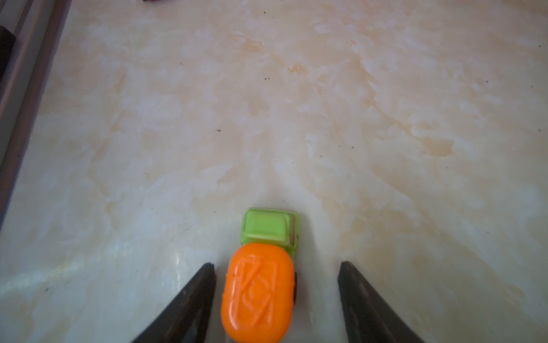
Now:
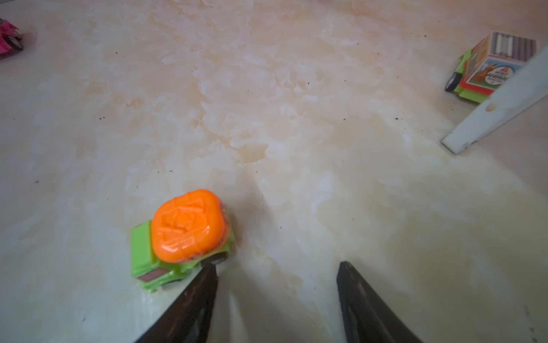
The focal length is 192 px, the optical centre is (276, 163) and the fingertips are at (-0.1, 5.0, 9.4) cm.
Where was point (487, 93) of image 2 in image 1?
out of view
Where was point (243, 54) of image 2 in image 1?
[404, 36]
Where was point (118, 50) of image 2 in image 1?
[266, 10]
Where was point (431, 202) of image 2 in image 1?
out of view
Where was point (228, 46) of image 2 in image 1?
[384, 25]
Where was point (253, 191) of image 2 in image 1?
[447, 188]
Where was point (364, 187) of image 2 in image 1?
out of view
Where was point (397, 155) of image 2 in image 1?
out of view
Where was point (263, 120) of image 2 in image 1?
[443, 114]
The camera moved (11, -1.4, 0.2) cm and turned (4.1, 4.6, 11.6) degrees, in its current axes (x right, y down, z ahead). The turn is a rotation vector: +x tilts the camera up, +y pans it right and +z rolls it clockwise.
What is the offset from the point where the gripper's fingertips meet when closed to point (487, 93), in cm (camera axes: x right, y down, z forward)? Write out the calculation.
Same point in image 1: out of view, so can't triangulate
Depth ≈ 13.2 cm
Right of the camera ≈ 14.5 cm
Down from the camera ≈ -4.5 cm
From the fingertips = (right, down, depth) - fingertips = (14.5, -4.5, 13.2) - (-0.1, 5.0, 9.4) = (14.6, -9.5, 3.8) cm
Between the fingers? no
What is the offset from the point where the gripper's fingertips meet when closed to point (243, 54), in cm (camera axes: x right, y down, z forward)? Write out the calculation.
Same point in image 1: (404, 36)
Lens distortion: small
Corrected for the turn = (404, 36) rotated by (-4.1, -4.6, -11.6) degrees = (354, 40)
Disparity in x = 354 - 243 = 111 px
Pixels from centre = 354 - 276 = 78 px
Depth = (focal length * move right - pixels from centre * move ahead) / disparity = (192 * 11 - 78 * 0.2) / 111 = (2112 - 15.6) / 111 = 2096.4 / 111 = 18.9 cm
Right of the camera ≈ -3.3 cm
Down from the camera ≈ -10.1 cm
From the fingertips = (right, down, depth) - fingertips = (-3.3, -10.1, 18.9) - (-0.1, 5.0, 9.4) = (-3.2, -15.1, 9.5) cm
Between the fingers? no
